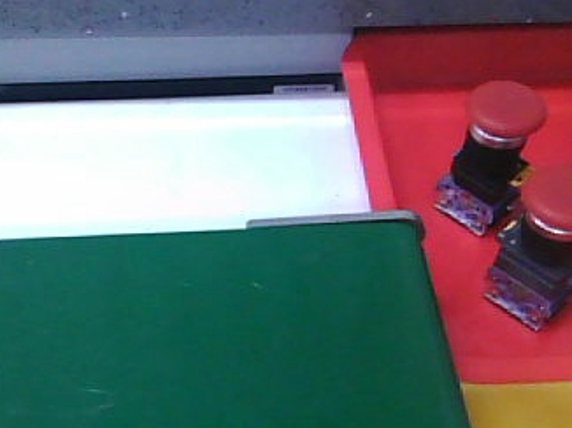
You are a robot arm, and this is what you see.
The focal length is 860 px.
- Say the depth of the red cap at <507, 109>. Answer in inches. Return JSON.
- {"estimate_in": 16.3}
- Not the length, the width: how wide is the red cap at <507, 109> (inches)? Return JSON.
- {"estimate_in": 1.4}
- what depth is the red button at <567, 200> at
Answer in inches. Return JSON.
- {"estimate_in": 14.8}
